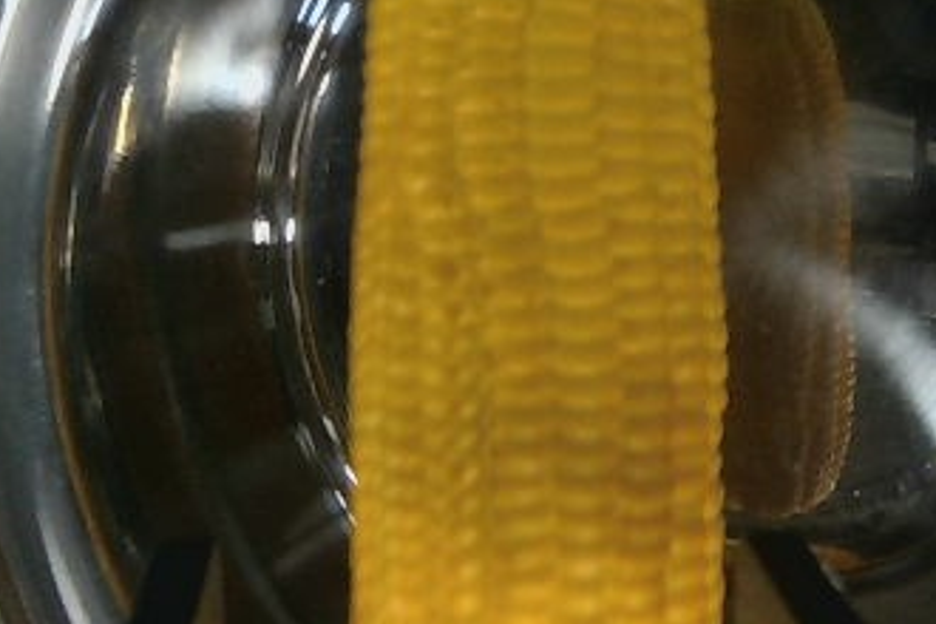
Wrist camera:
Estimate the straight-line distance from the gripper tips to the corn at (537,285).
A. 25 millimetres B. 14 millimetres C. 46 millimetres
C

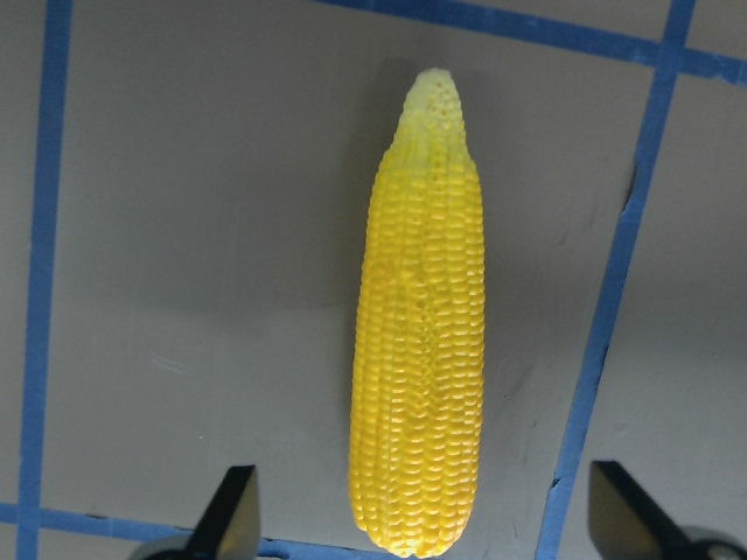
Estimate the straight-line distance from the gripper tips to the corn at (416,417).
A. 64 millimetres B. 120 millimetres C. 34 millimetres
C

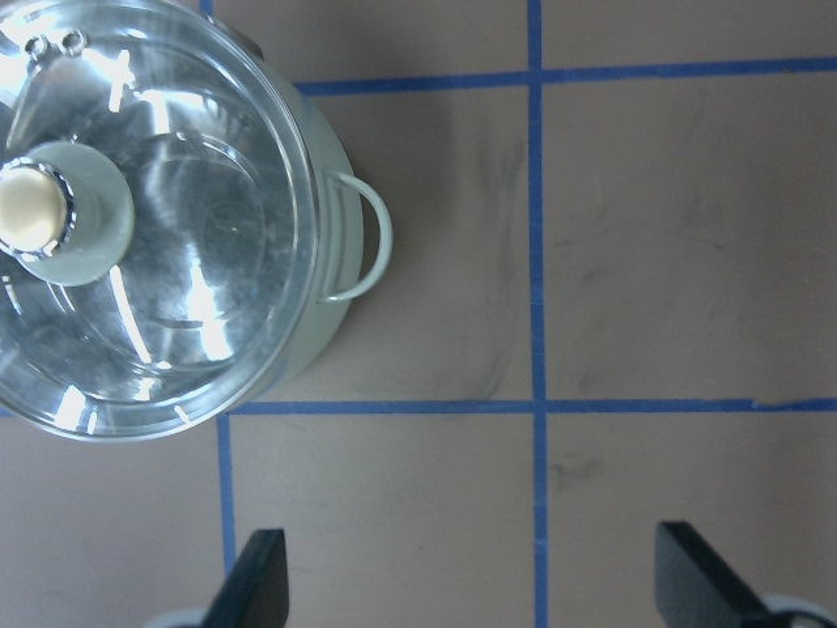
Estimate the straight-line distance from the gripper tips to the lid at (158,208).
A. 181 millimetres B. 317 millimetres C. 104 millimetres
B

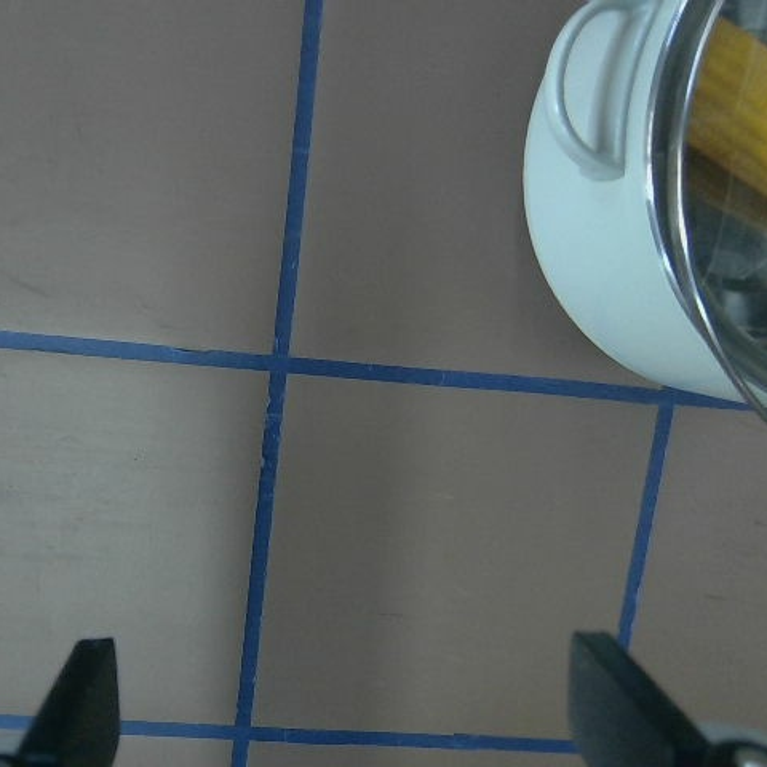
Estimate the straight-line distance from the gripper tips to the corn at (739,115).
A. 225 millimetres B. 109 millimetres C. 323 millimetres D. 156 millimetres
C

